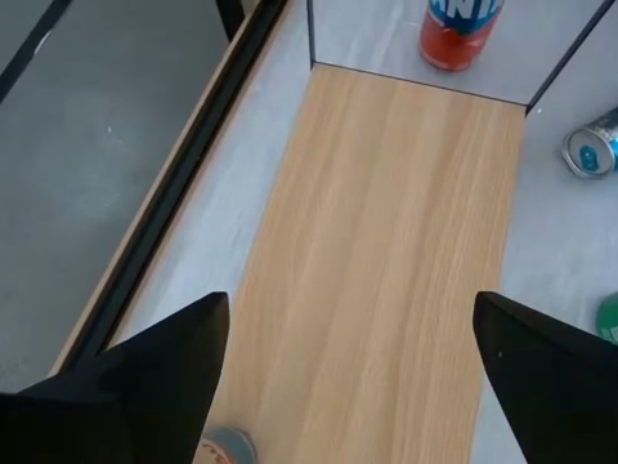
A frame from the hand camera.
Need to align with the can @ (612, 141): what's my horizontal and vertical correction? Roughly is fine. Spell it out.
right twenty-five centimetres, up one centimetre

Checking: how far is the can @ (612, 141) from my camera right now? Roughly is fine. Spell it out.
thirty-five centimetres

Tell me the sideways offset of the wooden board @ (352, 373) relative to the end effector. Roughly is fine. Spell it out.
right two centimetres

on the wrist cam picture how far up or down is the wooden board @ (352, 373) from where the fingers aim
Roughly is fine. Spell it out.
down fourteen centimetres

